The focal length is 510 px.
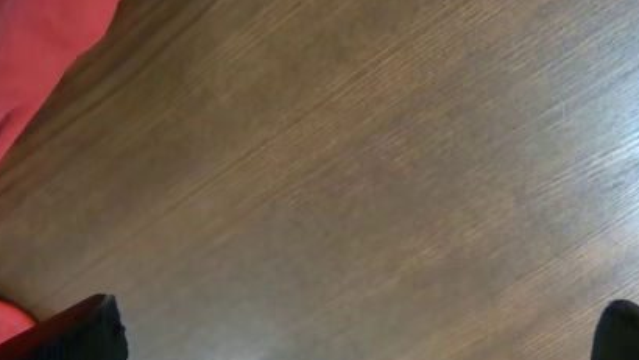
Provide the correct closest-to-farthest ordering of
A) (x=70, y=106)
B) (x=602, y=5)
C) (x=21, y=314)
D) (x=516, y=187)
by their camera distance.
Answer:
(x=602, y=5)
(x=516, y=187)
(x=70, y=106)
(x=21, y=314)

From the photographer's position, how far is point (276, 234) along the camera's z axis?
30.2 centimetres

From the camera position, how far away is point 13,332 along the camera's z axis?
1.185 ft

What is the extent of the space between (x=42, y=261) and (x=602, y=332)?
0.335 metres

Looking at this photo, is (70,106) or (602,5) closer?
(602,5)

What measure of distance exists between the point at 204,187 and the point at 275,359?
0.119 meters

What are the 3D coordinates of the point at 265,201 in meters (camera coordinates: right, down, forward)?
(-0.030, 0.012, 0.297)

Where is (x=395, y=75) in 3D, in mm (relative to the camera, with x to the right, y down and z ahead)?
(40, -55, 260)

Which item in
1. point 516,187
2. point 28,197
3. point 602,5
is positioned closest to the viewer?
point 602,5

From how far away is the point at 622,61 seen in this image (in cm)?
23.7

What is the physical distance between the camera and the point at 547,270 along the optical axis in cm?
28.0

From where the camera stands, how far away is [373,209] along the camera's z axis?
0.939ft

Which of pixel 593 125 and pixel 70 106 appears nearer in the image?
pixel 593 125

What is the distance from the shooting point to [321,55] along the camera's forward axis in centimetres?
26.3

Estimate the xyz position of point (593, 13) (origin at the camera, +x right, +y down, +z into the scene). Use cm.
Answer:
(13.4, -8.2, 23.2)

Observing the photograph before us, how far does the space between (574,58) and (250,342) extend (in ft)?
0.825

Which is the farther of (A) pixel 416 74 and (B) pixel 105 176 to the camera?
(B) pixel 105 176

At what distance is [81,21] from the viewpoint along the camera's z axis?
10.91 inches

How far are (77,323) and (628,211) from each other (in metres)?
0.269

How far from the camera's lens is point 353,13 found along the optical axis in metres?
0.253

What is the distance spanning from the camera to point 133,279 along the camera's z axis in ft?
1.083

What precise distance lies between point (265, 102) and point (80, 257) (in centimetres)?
16.0

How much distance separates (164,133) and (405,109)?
0.451 ft
